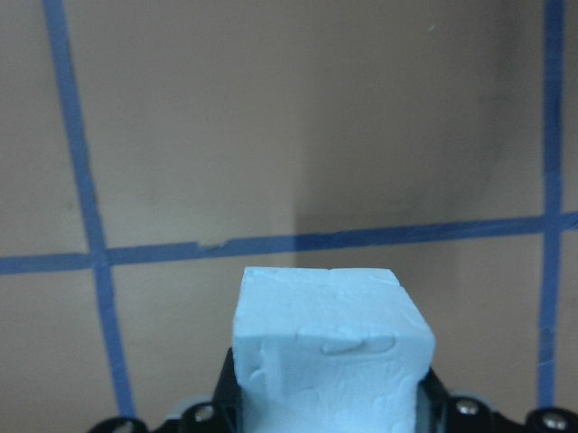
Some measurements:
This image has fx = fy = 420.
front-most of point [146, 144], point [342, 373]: point [342, 373]
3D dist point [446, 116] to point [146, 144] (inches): 6.1
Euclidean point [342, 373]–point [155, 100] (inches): 6.2
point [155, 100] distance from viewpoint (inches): 8.3
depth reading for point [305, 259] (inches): 9.0
